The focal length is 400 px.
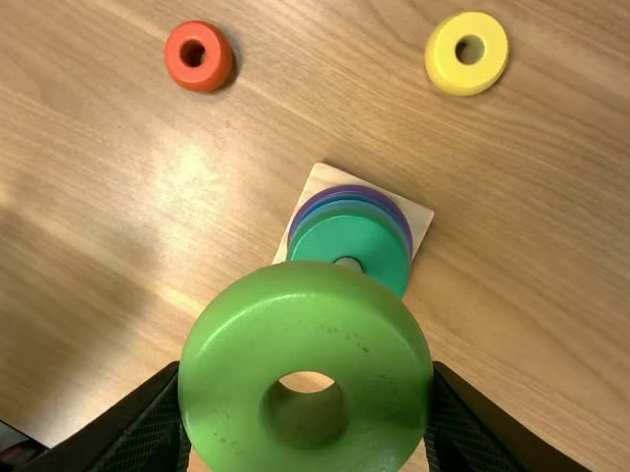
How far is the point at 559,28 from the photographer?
248mm

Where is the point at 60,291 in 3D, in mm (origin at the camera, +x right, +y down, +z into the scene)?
(-200, 44, 305)

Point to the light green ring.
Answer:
[304,334]

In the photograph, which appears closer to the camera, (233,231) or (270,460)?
(270,460)

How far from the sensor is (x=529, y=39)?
0.25 m

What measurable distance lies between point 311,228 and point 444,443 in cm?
11.7

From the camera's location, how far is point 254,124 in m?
0.27

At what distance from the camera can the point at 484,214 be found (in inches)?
10.64

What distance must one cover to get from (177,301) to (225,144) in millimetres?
123

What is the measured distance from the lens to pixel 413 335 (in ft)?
0.25

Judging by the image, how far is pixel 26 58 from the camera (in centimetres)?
27.8

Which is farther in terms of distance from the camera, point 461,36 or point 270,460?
point 461,36

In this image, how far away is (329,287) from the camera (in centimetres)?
7.4

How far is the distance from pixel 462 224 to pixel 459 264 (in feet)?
0.09

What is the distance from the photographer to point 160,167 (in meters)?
0.28

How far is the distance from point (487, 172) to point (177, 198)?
216 millimetres

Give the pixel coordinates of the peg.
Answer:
[346,264]

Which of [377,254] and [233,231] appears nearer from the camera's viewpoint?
[377,254]

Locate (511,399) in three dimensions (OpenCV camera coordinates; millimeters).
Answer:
(144, 120, 290)
